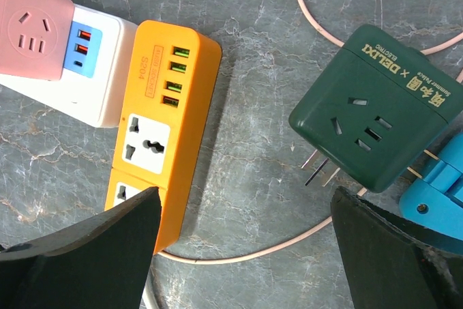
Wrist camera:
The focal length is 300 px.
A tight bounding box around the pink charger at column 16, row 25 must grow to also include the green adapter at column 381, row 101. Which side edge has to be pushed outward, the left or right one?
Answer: right
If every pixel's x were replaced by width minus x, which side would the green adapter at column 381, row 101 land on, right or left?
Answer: left
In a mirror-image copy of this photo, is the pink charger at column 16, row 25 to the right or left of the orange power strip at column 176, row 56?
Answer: right
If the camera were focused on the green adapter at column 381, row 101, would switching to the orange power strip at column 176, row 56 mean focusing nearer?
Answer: no
